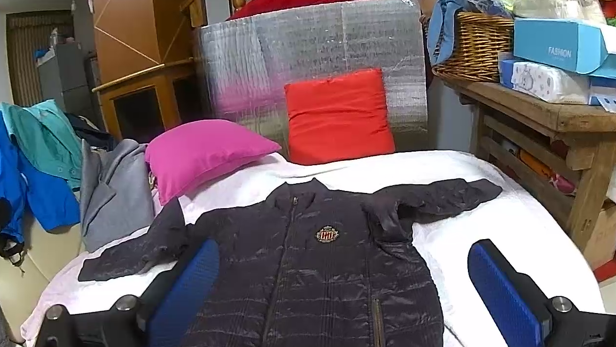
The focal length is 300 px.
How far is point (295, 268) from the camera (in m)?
0.515
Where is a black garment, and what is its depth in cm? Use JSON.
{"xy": [320, 310], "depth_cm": 41.9}
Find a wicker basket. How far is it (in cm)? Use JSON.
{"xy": [482, 36], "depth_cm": 76.8}
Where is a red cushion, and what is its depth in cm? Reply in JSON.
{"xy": [339, 114], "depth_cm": 115.0}
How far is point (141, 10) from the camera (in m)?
0.918
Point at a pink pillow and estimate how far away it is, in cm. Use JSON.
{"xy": [191, 154], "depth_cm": 78.3}
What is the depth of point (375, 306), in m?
0.419
